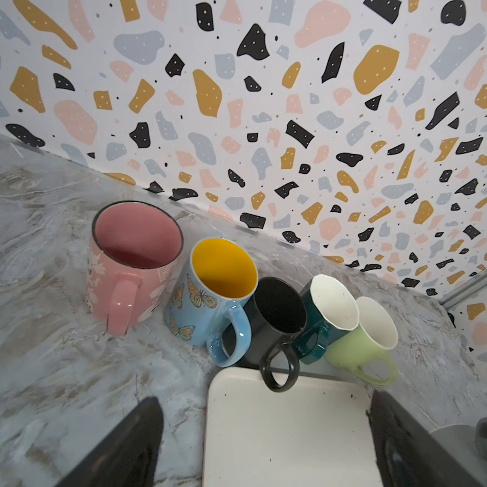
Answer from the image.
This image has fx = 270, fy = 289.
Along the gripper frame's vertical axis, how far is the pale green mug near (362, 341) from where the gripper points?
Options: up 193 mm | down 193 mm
down 193 mm
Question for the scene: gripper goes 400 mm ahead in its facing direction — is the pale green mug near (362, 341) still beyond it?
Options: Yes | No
No
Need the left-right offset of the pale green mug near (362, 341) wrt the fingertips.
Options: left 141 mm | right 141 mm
right 141 mm
